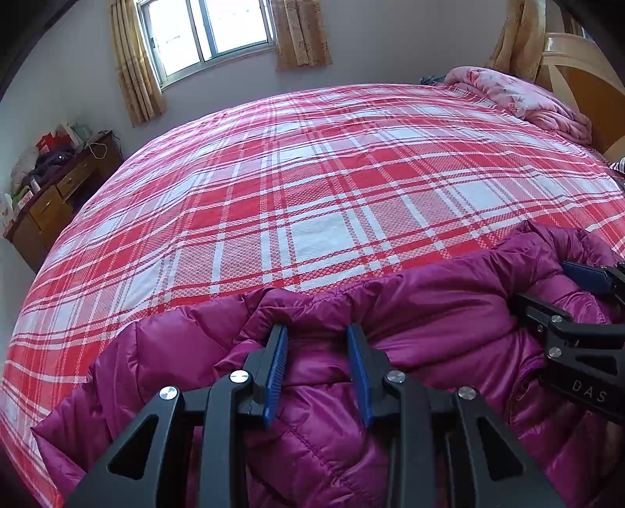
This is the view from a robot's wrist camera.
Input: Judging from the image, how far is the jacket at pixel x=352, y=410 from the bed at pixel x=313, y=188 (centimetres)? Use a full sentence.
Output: The real-world distance between the jacket at pixel x=352, y=410 and the bed at pixel x=313, y=188 is approximately 18.7 centimetres.
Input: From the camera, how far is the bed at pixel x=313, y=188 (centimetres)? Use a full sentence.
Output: From where the picture was taken, the bed at pixel x=313, y=188 is about 21.6 centimetres away.
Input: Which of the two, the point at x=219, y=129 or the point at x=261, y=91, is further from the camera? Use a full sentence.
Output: When the point at x=219, y=129 and the point at x=261, y=91 are compared by camera distance, the farther is the point at x=261, y=91.
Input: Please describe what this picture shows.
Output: The picture shows black gripper jaws with blue parts positioned at a purple quilted garment on a bed with a red and white plaid cover, in a room with a curtained window and a wooden cabinet.
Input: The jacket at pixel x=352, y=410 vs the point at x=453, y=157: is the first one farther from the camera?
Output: no
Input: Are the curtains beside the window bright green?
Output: No, the curtains beside the window are golden tan.
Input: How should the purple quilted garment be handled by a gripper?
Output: The gripper should pinch a fold of the soft fabric gently and lift slowly to avoid snagging or tearing it.
